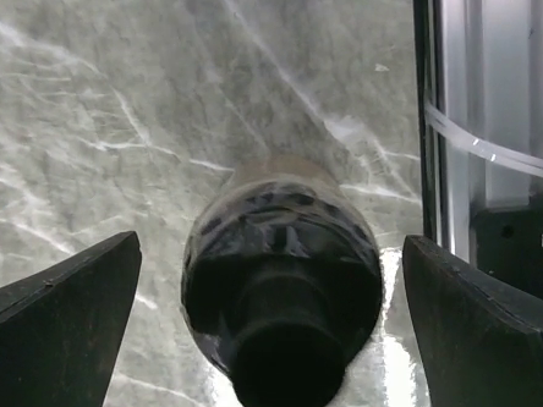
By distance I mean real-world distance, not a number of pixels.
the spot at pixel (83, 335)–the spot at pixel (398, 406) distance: 198 millimetres
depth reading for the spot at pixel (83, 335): 113 millimetres
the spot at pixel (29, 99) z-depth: 231 millimetres
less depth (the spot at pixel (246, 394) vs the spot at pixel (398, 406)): the spot at pixel (246, 394)
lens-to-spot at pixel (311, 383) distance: 100 millimetres
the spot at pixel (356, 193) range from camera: 236 millimetres
